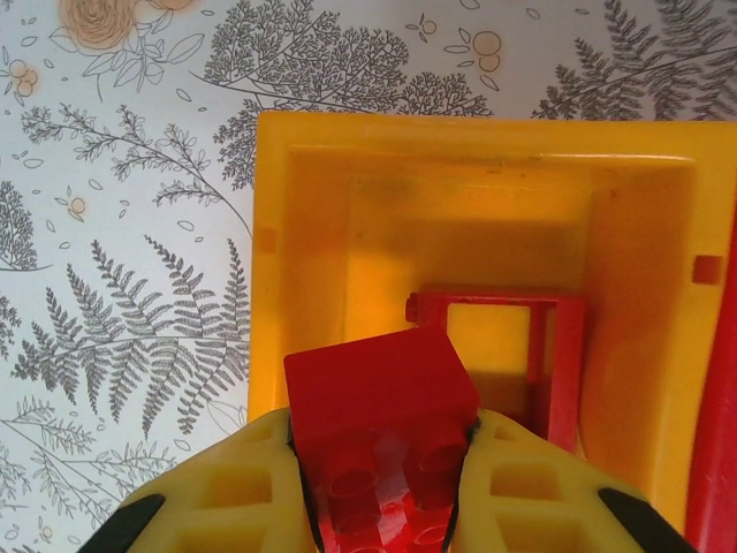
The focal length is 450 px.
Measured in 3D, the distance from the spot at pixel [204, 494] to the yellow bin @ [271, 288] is 7 cm.
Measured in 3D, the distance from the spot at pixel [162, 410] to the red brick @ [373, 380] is 18 cm.
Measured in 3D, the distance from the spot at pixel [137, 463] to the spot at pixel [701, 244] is 26 cm.
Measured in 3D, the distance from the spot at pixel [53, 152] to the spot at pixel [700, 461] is 28 cm.
